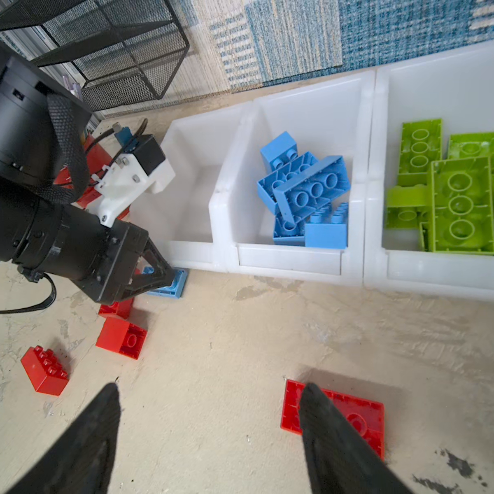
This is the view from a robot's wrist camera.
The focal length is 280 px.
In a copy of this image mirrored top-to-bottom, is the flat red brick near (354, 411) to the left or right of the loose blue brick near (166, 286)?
right
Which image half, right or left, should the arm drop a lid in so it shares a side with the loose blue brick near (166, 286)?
left
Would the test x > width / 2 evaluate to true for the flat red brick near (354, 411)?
yes
